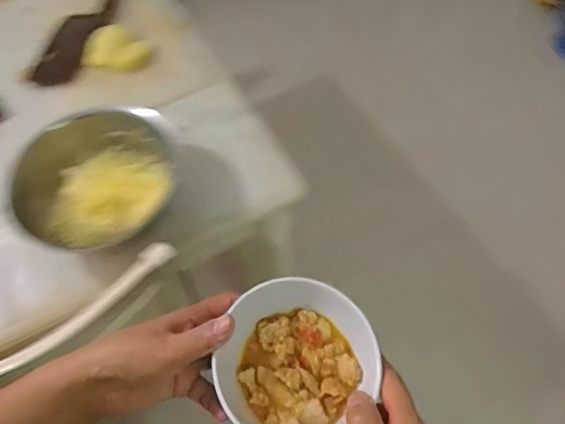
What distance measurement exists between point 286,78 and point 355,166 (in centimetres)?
59.3

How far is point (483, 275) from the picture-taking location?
143.6 cm

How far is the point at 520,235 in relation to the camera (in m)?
1.405

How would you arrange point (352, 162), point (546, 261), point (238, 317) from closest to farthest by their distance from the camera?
point (238, 317)
point (546, 261)
point (352, 162)

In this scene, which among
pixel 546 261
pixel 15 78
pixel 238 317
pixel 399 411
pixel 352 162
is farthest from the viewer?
pixel 352 162

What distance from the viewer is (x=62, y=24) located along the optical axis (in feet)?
3.291

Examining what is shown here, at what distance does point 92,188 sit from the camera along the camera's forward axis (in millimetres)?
746

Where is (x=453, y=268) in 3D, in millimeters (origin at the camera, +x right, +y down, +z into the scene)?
(468, 147, 1462)

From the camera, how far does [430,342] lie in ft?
4.780

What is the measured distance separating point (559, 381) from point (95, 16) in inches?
54.18

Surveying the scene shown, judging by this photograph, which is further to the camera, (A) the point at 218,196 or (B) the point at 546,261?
(B) the point at 546,261

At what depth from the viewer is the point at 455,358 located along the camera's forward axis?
1.433 meters

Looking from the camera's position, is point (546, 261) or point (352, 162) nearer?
point (546, 261)

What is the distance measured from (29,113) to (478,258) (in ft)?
3.836

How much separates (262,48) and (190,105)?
121.4 cm

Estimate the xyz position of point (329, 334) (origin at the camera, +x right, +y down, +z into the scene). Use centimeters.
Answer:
(3.4, 9.0, 40.3)

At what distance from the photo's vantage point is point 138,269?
0.614m

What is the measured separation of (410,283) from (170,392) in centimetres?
117.1

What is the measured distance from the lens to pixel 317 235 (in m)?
1.520

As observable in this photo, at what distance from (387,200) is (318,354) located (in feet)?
3.743

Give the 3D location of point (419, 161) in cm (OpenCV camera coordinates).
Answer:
(38.7, -14.8, 147.1)

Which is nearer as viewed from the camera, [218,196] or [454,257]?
[218,196]

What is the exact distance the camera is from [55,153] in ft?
2.493
